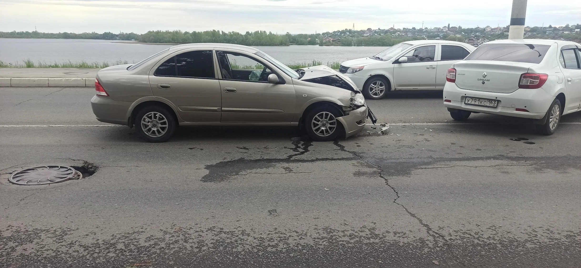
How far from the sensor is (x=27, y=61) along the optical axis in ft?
66.2

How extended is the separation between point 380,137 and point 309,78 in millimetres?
1662

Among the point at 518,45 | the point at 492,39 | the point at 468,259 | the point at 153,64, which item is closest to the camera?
the point at 468,259

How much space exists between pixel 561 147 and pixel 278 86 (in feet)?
16.0

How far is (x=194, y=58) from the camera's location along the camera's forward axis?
7.43 metres

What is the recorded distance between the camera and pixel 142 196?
194 inches

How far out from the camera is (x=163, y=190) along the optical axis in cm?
517

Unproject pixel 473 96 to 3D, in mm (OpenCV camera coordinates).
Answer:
(3440, -714, 8305)

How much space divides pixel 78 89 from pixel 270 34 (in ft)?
39.0

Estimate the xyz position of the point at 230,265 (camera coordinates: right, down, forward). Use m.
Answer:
(-0.48, 1.04, 3.51)

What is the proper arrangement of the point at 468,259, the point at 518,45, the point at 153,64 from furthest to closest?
the point at 518,45 → the point at 153,64 → the point at 468,259

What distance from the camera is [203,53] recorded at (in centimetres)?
747

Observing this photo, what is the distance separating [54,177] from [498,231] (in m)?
5.14

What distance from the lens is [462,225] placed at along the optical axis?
4312 mm

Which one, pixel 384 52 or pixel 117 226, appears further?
pixel 384 52

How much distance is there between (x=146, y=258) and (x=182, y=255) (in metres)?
0.29

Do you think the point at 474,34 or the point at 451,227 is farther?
the point at 474,34

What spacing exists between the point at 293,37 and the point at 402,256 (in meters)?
23.9

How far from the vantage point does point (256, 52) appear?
7.90 meters

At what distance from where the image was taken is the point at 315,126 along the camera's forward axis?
7.62m

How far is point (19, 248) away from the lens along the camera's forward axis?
12.2 feet

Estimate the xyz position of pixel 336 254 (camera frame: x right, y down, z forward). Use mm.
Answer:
(385, 1011, 3701)

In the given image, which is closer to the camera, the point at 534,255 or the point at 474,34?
the point at 534,255
